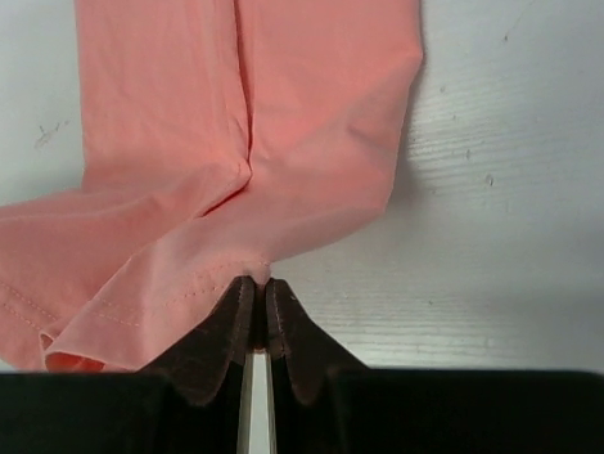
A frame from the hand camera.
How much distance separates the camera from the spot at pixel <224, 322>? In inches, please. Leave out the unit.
4.2
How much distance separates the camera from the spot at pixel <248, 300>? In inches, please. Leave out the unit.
5.0
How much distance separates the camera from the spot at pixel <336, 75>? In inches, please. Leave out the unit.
10.5
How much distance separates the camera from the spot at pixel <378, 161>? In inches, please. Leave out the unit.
10.2
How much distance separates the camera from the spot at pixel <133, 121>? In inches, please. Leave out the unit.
12.4
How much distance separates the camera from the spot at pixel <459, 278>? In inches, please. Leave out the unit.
10.2
